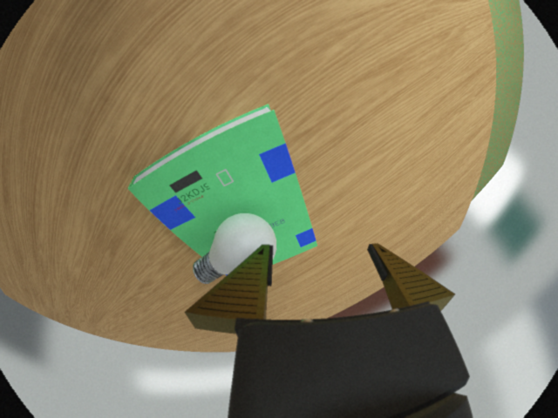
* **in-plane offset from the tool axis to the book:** Left 0.065 metres and up 0.020 metres
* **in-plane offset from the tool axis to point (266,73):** Left 0.036 metres and up 0.102 metres
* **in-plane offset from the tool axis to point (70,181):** Left 0.218 metres and up 0.046 metres
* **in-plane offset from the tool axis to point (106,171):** Left 0.171 metres and up 0.046 metres
